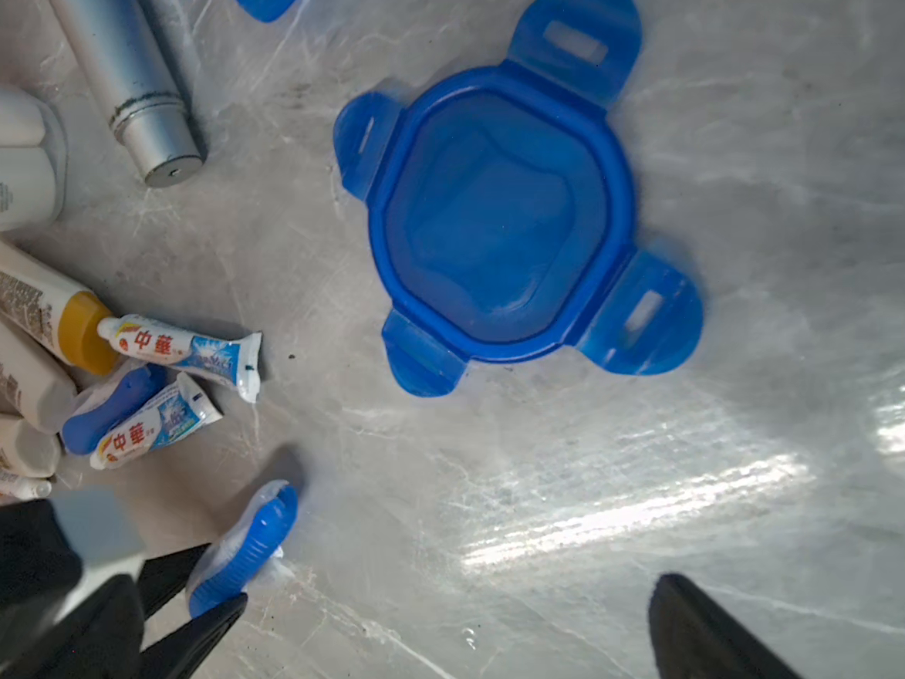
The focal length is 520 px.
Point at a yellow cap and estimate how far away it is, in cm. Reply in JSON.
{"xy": [89, 351], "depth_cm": 27.3}
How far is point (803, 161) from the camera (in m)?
0.128
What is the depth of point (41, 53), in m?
0.276
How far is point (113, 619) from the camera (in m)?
0.088
